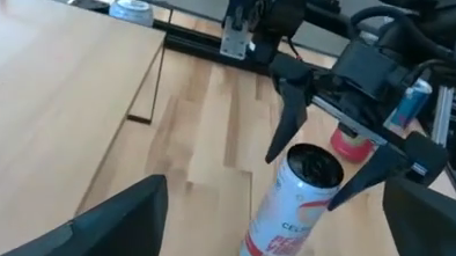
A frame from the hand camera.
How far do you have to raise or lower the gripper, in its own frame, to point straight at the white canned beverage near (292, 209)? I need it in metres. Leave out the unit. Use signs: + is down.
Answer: +0.131
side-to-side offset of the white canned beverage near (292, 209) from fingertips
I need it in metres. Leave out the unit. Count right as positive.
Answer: +0.034
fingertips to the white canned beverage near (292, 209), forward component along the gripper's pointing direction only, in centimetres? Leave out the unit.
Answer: 19.8
